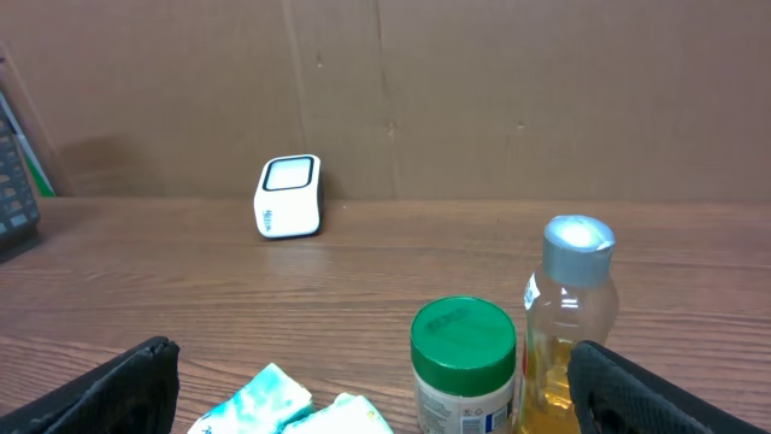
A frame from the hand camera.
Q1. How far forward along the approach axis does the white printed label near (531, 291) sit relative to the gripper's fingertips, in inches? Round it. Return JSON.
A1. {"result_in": 4}

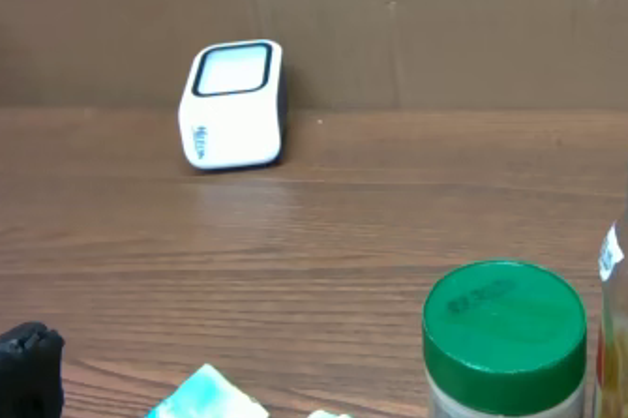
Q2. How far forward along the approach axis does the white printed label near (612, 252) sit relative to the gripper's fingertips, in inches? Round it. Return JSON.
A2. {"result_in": 4}

